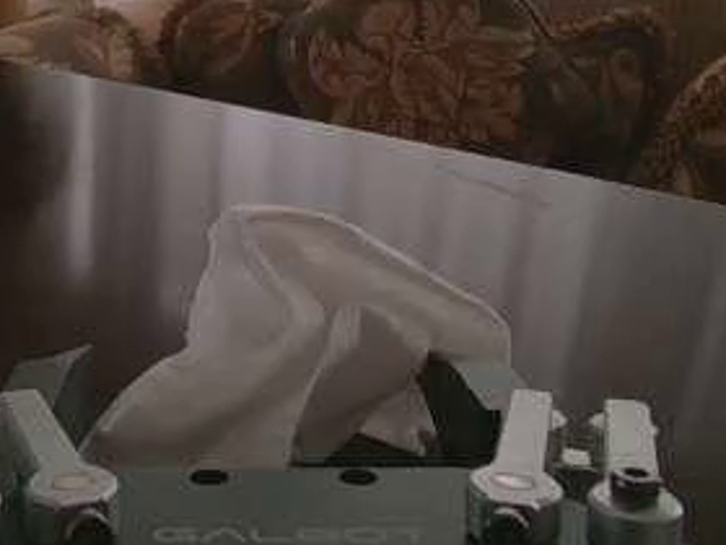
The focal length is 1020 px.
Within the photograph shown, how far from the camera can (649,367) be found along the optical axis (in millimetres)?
271

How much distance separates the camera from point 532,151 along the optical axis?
1.26 metres

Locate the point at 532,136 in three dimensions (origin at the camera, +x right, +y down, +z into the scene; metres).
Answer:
(0.202, -0.167, 1.253)

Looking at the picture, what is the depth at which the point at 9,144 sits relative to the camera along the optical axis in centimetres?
37.0

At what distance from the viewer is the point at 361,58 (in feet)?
4.22

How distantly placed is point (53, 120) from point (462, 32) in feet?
3.08

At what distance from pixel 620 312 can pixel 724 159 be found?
1025 millimetres

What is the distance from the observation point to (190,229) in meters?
0.32

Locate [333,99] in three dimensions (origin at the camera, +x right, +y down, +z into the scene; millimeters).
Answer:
(-38, -221, 1290)

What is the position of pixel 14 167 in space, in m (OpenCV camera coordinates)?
(-0.124, -0.037, 0.349)

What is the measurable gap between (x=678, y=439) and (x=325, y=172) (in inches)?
6.69

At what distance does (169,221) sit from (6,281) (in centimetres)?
6.3

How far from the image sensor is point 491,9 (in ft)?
4.21

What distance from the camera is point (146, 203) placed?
331 mm

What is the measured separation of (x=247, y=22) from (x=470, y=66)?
345mm

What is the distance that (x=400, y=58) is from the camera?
4.182 ft

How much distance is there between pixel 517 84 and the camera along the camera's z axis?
4.101ft
